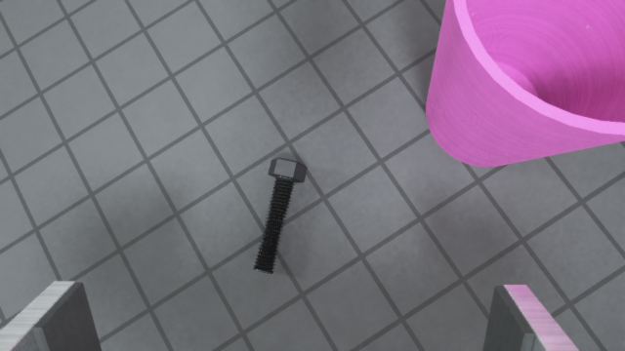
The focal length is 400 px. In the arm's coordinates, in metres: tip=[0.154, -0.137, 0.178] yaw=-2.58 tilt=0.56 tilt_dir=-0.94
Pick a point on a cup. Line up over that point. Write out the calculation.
Cup: at (543, 62)
Where the gripper would land: (314, 286)
Gap right in the image ≈ 0.106 m
Gap up in the image ≈ 0.100 m
Image right, in the arm's axes = (cos(yaw), sin(yaw)) = (cos(-2.58), sin(-2.58)) = (-0.846, -0.533)
Image up, in the arm's axes = (-sin(yaw), cos(yaw)) = (0.533, -0.846)
Move = gap right * image right + gap up * image up = 0.106 * (-0.846, -0.533) + 0.100 * (0.533, -0.846) = (-0.036, -0.141) m
New position = tip + move = (0.154, -0.137) + (-0.036, -0.141) = (0.118, -0.278) m
Distance to move = sqrt((-0.036)^2 + (-0.141)^2) = 0.146 m
Already lined up (within 0.02 m)? 0.146 >= 0.02, so no
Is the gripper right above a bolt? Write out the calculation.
Bolt: at (279, 202)
Where the gripper would land: (314, 286)
Gap right in the image ≈ -0.015 m
Gap up in the image ≈ 0.039 m
Image right, in the arm's axes = (cos(yaw), sin(yaw)) = (cos(-2.58), sin(-2.58)) = (-0.846, -0.533)
Image up, in the arm's axes = (-sin(yaw), cos(yaw)) = (0.533, -0.846)
Move = gap right * image right + gap up * image up = -0.015 * (-0.846, -0.533) + 0.039 * (0.533, -0.846) = (0.033, -0.025) m
New position = tip + move = (0.154, -0.137) + (0.033, -0.025) = (0.187, -0.162) m
Distance to move = sqrt(0.033^2 + (-0.025)^2) = 0.041 m
Lined up (within 0.02 m)? 0.041 >= 0.02, so no
